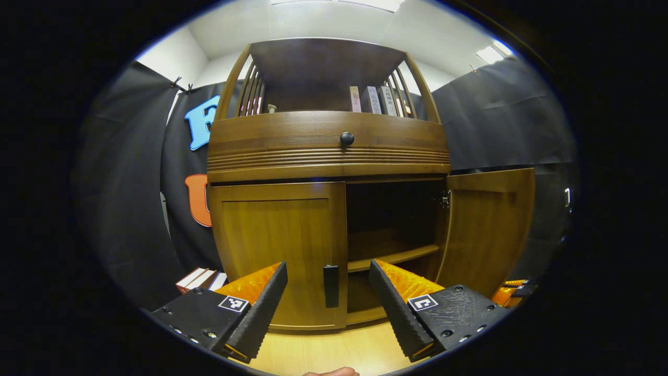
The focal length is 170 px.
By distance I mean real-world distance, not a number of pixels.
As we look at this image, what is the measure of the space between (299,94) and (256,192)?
61.9 cm

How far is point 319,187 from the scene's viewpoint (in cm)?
27.7

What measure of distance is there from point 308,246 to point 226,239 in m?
0.163

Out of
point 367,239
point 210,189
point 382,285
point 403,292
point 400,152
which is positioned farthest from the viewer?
point 367,239

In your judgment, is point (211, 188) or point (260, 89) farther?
point (260, 89)

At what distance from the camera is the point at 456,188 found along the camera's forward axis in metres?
0.295

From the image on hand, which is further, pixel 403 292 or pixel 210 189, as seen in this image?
pixel 210 189

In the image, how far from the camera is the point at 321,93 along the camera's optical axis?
2.111 feet

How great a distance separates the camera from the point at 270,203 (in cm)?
26.9

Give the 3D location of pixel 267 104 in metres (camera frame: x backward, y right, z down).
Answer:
(-0.609, -0.287, -0.431)

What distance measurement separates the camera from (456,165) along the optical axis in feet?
2.489

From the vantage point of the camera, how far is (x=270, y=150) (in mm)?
258

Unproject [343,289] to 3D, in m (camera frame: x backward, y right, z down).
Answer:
(-0.314, 0.024, 0.252)

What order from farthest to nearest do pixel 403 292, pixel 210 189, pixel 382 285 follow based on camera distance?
pixel 210 189 > pixel 382 285 > pixel 403 292

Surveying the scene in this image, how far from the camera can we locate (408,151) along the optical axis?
0.988 ft

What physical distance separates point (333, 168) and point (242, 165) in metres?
0.155

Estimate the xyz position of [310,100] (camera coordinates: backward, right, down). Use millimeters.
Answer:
(-643, -101, -457)

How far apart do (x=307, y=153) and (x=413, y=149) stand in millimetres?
208

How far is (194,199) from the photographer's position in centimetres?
58.1

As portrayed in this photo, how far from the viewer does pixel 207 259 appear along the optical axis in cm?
61.2

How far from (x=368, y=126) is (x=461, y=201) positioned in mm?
269

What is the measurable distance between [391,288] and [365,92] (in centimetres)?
69.7

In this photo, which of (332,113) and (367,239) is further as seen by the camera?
(367,239)
